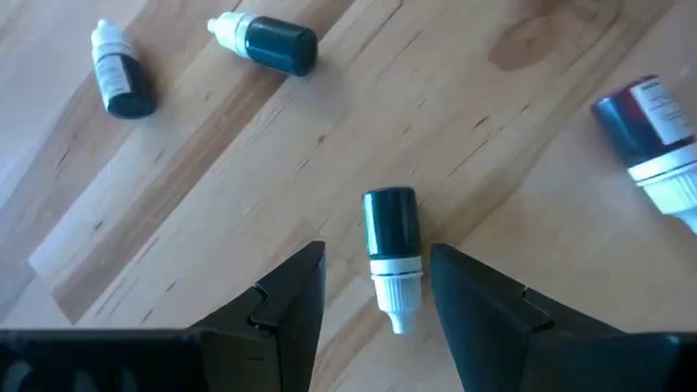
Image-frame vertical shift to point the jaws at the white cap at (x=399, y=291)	Down
